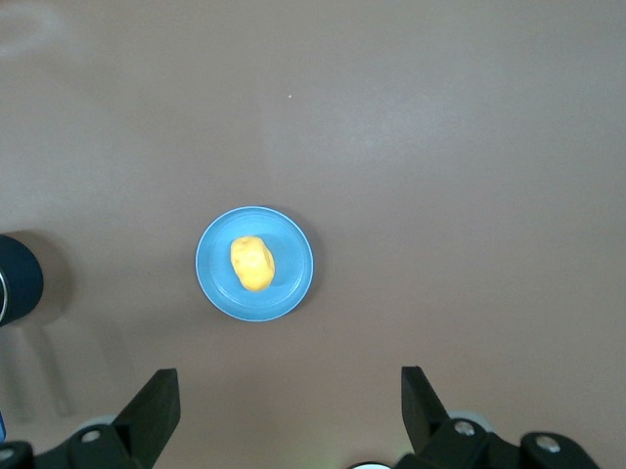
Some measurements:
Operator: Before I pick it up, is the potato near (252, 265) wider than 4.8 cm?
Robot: Yes
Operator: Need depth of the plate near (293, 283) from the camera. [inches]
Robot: It's 25.3 in away.
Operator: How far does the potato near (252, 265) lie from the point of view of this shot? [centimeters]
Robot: The depth is 58.9 cm.
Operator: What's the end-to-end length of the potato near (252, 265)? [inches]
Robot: Roughly 3.5 in at its longest.
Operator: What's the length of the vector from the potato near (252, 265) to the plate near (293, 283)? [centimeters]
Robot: They're about 8.8 cm apart.
